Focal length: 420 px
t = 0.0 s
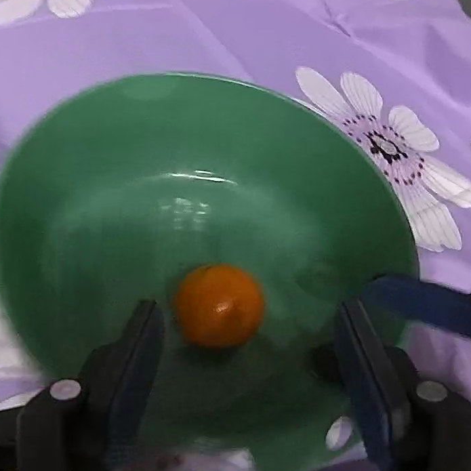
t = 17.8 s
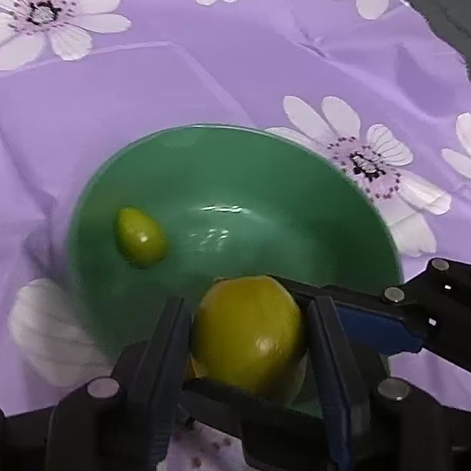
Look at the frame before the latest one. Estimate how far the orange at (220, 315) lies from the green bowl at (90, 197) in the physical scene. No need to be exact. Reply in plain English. The estimated distance from the orange at (220, 315) to the green bowl at (90, 197) is 4in.
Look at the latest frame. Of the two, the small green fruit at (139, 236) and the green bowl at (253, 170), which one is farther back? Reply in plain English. Ranking the small green fruit at (139, 236) and the green bowl at (253, 170) by depth, the farther comes out as the green bowl.
